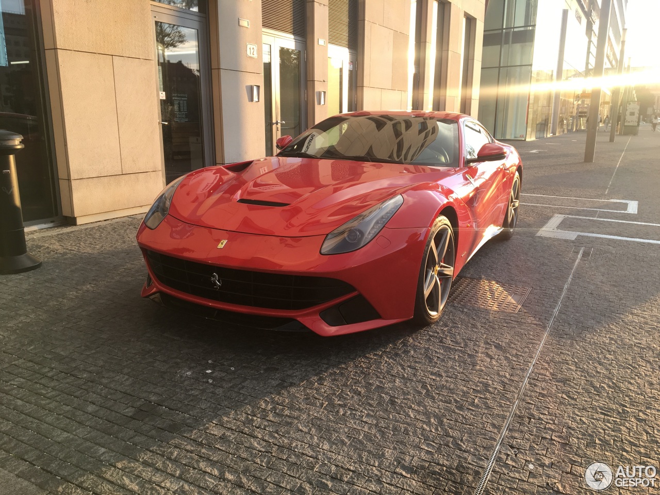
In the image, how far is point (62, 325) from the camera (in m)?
3.42

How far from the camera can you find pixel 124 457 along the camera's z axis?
214 cm

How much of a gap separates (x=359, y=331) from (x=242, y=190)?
1189 mm

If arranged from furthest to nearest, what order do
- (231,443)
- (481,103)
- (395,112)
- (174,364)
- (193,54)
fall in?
(481,103)
(193,54)
(395,112)
(174,364)
(231,443)

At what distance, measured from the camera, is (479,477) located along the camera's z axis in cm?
207

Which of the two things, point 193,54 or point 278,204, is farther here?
point 193,54

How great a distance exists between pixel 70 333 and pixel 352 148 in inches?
98.3

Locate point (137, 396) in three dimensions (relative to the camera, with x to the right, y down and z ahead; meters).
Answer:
(-0.91, 0.71, 2.60)

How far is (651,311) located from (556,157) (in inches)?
605

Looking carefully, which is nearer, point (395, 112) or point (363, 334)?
point (363, 334)

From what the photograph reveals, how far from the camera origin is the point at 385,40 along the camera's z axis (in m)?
14.2

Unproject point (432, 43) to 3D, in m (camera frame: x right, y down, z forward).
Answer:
(3.21, -6.41, 17.20)

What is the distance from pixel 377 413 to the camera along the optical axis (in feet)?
8.20

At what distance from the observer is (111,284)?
4219mm

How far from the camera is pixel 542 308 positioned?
3.88 meters

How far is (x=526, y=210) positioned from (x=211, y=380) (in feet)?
21.2

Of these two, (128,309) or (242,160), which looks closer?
(128,309)

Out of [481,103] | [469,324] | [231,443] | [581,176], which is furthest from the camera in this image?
[481,103]

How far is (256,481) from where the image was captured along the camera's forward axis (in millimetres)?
2020

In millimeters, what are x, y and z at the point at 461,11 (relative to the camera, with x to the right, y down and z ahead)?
(4558, -8179, 18984)

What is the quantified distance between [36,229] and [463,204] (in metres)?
4.74

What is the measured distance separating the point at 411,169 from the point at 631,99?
54.7 metres

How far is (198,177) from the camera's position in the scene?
12.7 feet
